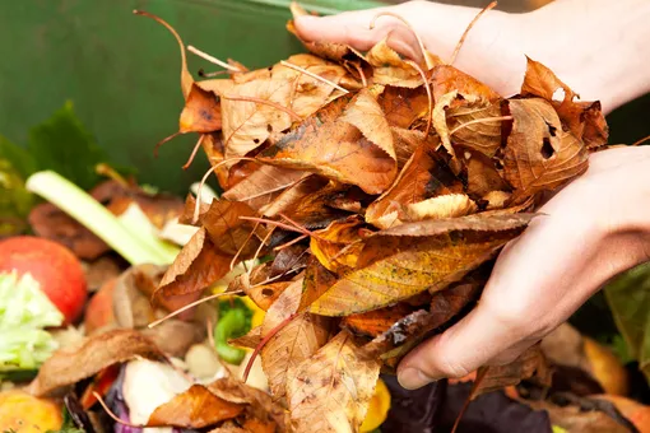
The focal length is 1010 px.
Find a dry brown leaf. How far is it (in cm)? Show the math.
Pixel: (418, 260)
Edges: (311, 306), (530, 217)
Apparent size = sqrt((530 - 311)^2 + (306 - 217)^2) = 236 px
Actual size: about 9.9 cm
Depth = focal length * actual size / apparent size = 1010 * 9.9 / 236 = 42.4 cm
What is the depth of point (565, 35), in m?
0.577
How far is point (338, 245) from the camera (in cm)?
44.0
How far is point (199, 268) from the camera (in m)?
0.481
